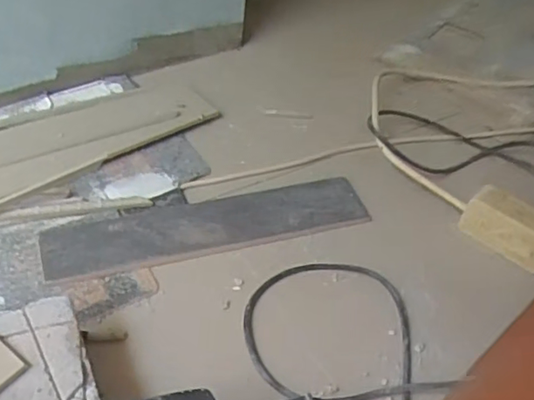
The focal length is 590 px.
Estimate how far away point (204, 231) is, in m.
0.704
